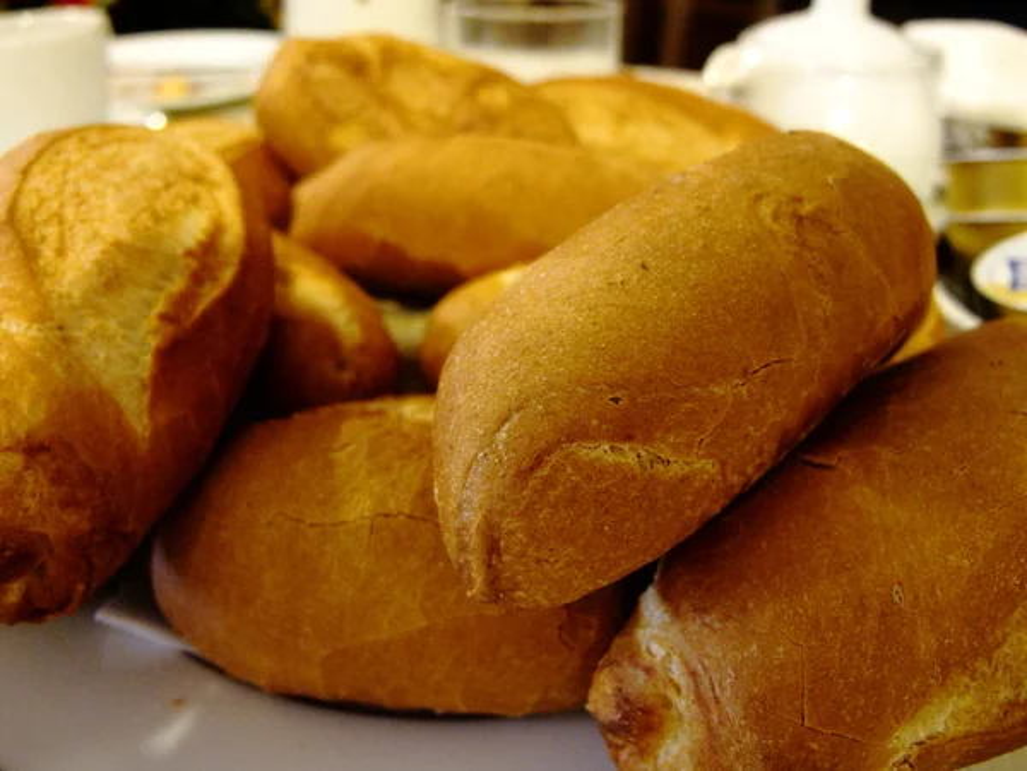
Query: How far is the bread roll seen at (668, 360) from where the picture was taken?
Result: roughly 29.4 cm
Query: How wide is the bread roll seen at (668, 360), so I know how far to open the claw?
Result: roughly 5.7 cm
